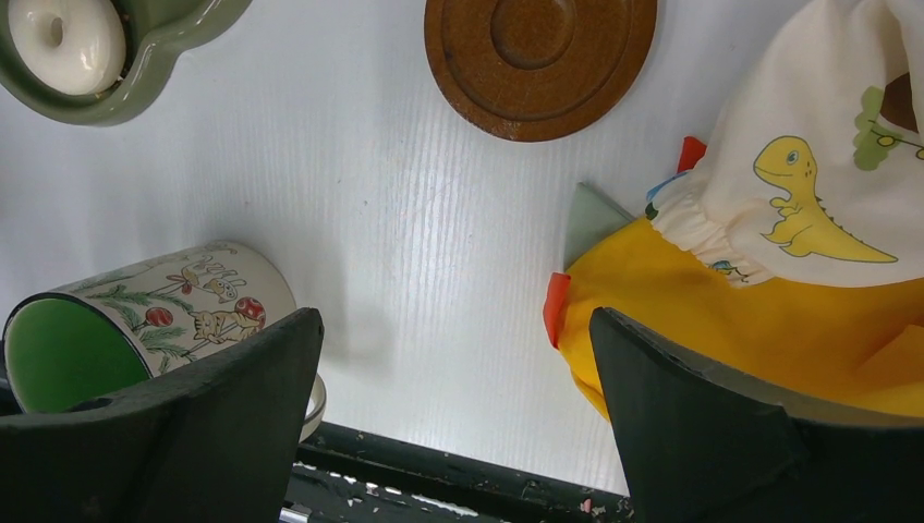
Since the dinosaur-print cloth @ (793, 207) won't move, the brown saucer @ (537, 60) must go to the right in the image to meet it.
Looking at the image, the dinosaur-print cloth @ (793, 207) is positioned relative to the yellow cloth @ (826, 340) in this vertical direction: up.
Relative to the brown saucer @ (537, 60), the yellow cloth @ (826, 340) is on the right in the image.
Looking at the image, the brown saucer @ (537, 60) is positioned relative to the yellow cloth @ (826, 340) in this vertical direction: up.
